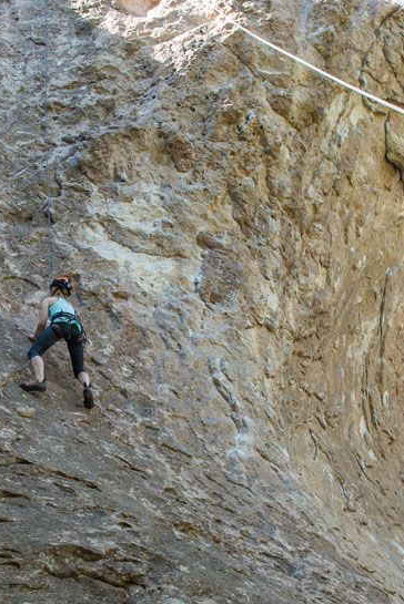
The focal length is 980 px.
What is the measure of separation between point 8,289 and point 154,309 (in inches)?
49.8

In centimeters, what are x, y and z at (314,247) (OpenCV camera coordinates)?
(110, -52, 999)

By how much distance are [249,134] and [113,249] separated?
6.26 ft

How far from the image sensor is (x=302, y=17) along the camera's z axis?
35.3 ft

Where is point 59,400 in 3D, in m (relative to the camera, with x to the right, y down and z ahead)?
(-1.03, 0.71, 7.02)

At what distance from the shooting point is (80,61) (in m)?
10.5

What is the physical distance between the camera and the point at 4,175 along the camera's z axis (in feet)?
30.0

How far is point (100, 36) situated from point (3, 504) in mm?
6960

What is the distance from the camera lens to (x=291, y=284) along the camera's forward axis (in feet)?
31.6

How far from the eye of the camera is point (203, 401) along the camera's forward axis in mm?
7899

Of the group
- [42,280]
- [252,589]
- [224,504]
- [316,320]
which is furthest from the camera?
[316,320]

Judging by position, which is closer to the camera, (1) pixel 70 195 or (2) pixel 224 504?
(2) pixel 224 504

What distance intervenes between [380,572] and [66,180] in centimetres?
447

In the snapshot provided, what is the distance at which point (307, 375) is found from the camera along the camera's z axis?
9657 millimetres

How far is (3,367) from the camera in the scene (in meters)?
6.93

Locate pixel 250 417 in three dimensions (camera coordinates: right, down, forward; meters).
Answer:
(0.40, 0.96, 8.18)

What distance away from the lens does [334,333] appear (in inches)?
406

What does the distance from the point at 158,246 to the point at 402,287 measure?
370cm

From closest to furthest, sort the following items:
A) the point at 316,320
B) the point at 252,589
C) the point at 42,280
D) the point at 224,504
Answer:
the point at 252,589
the point at 224,504
the point at 42,280
the point at 316,320

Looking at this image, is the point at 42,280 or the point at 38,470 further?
the point at 42,280

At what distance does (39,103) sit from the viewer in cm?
1006

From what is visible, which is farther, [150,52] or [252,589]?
[150,52]

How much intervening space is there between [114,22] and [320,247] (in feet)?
11.4
